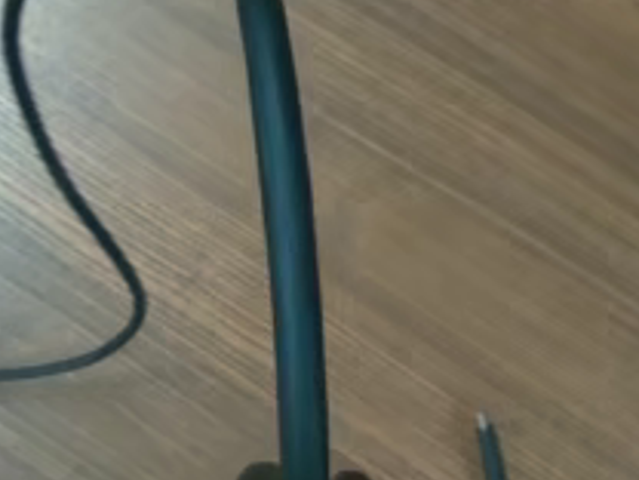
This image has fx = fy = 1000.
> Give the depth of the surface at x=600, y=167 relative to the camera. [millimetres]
Somewhere near 402mm.
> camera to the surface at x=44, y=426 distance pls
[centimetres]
Its depth is about 37.2cm.
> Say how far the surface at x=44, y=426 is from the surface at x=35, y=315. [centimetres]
Estimated: 4.1cm.
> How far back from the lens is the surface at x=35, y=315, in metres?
It's about 0.376m away.
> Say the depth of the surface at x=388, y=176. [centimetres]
The depth is 39.4cm.
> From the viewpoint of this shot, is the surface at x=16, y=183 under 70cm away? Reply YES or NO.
YES
